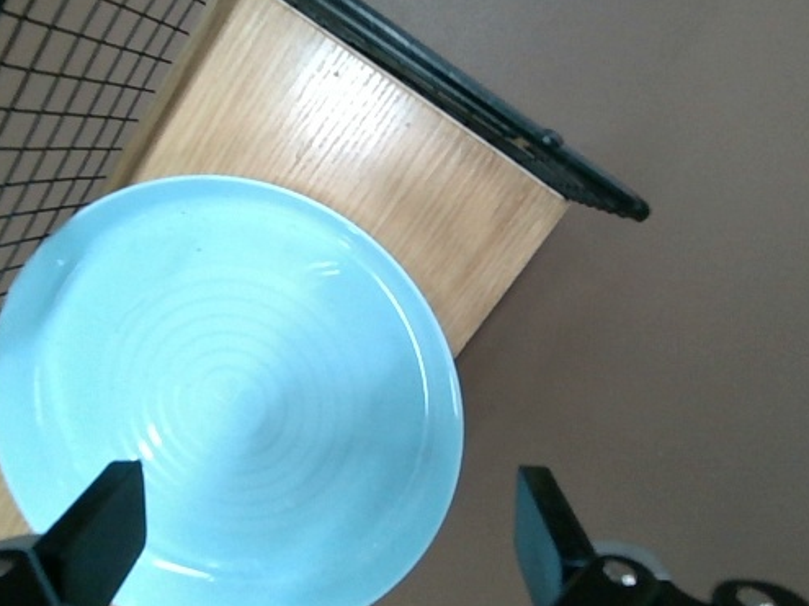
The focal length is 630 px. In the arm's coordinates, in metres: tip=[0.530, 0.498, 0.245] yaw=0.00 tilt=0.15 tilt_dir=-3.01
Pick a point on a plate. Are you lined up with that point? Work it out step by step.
Plate: at (227, 394)
Spot straight below the gripper: (380, 372)
Gap right in the image: about -0.063 m
Gap up in the image: about -0.011 m
Image right, in the arm's axes = (cos(yaw), sin(yaw)) = (cos(0.00), sin(0.00)) = (1.000, 0.000)
Image up, in the arm's axes = (-sin(yaw), cos(yaw)) = (0.000, 1.000)
Move = gap right * image right + gap up * image up = -0.063 * (1.000, 0.000) + (-0.011) * (0.000, 1.000) = (-0.063, -0.011) m
New position = tip + move = (0.530, 0.498) + (-0.063, -0.011) = (0.467, 0.487) m
Distance to move = sqrt((-0.063)^2 + (-0.011)^2) = 0.064 m
Lined up (within 0.02 m)? 0.064 >= 0.02, so no
